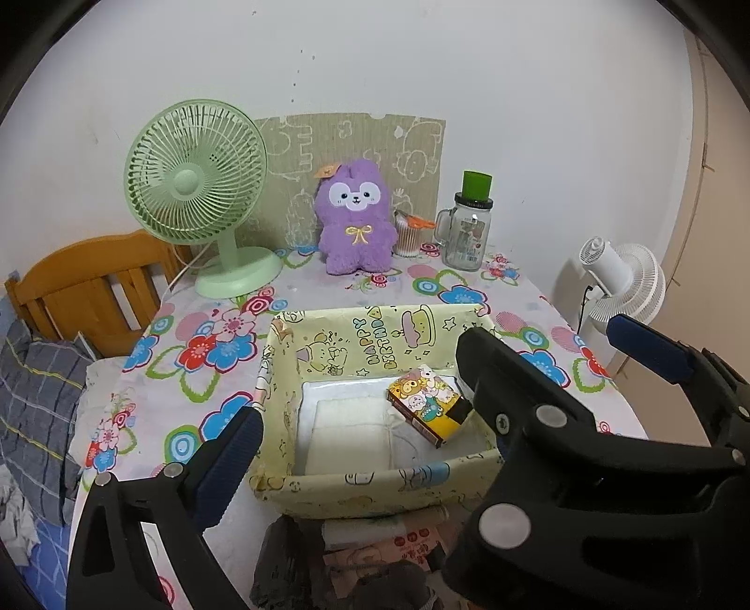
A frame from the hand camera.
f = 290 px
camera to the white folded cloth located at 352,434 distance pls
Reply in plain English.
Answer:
Looks like 228 mm.
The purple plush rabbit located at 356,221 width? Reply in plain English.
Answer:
About 128 mm.
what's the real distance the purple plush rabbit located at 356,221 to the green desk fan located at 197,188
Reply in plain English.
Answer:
It's about 265 mm.
